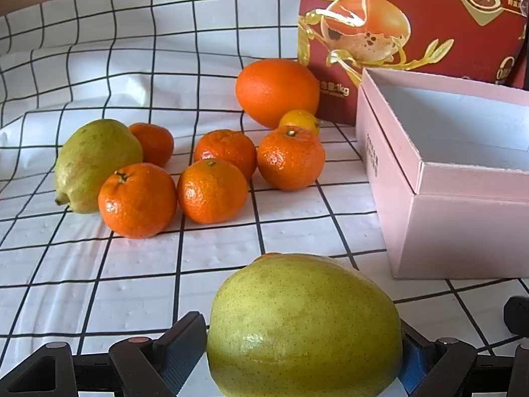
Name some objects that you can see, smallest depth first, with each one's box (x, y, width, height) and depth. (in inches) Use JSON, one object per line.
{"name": "large orange", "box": [98, 163, 79, 76], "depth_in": 7.8}
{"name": "large orange", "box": [177, 159, 71, 65], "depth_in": 8.3}
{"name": "large orange", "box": [257, 125, 68, 66], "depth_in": 9.5}
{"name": "large orange", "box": [193, 129, 63, 50], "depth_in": 9.8}
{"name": "large orange", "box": [129, 123, 45, 44], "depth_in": 10.8}
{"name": "small yellow fruit", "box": [279, 109, 41, 27], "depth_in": 12.1}
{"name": "large orange", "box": [235, 59, 85, 70], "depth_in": 12.6}

